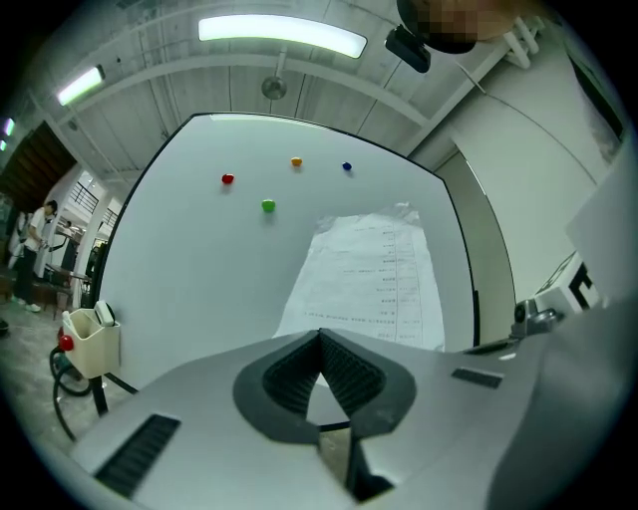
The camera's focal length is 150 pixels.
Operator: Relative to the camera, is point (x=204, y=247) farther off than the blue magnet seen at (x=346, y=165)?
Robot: No.
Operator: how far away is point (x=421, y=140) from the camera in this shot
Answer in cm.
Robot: ~108.5 cm.
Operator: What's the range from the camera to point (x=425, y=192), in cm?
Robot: ~48.9 cm.
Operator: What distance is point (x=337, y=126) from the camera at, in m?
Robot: ~1.168 m.
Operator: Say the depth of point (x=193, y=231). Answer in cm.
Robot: ~24.6 cm.
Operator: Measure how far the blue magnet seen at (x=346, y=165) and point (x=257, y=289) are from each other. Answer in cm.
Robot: ~40.0 cm.
